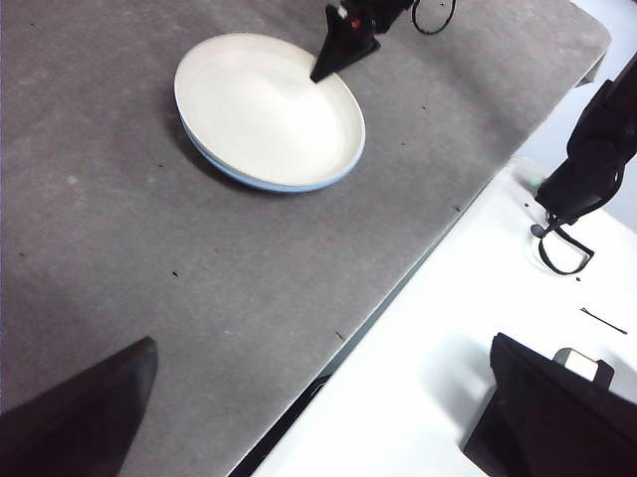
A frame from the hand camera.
Where is the white plate at (289, 133) vertically relative to where my hand is pointing, in the wrist camera image, in centimetres? Answer: 0.5 up
Relative to the hand, does the white plate at (289, 133) fall on the left or right? Answer: left
What's the approach distance from the fingertips to the white plate at (289, 133), in centimetres? Digits only. Answer: 41.2
